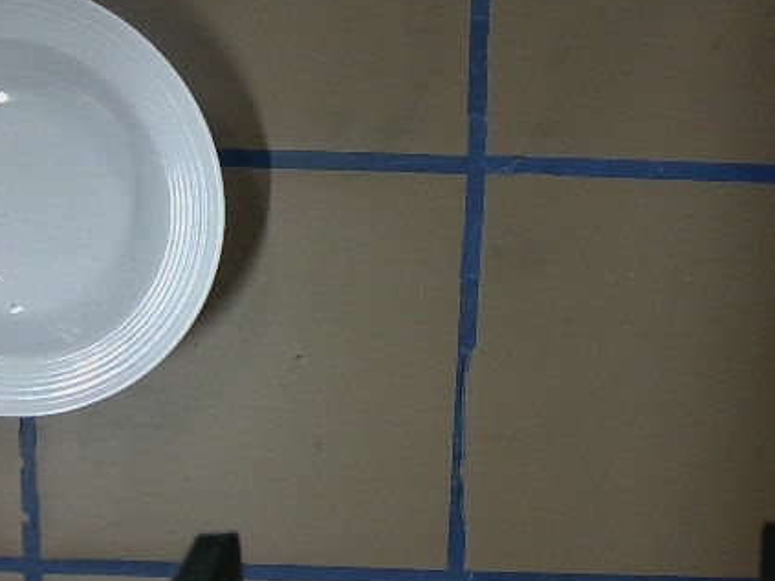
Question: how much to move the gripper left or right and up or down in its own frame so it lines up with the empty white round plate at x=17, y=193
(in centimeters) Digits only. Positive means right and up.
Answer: [-23.4, 5.6]

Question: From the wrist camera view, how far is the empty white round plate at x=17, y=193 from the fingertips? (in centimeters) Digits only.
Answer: 38.3

